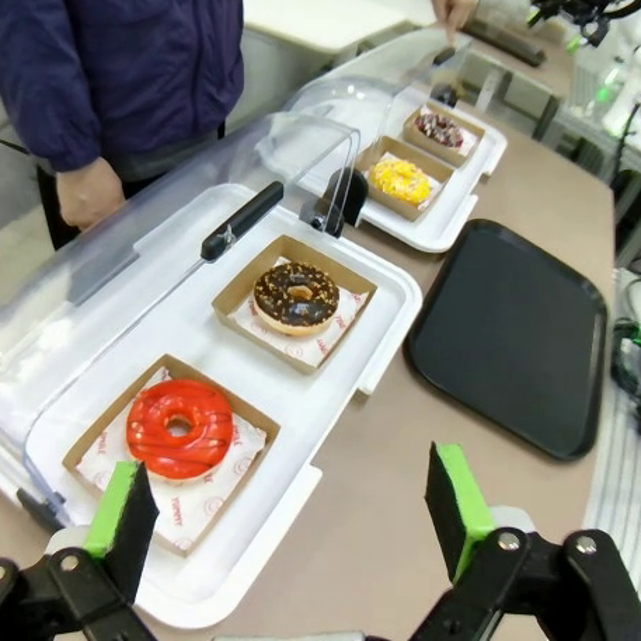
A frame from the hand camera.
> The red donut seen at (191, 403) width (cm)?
9.1
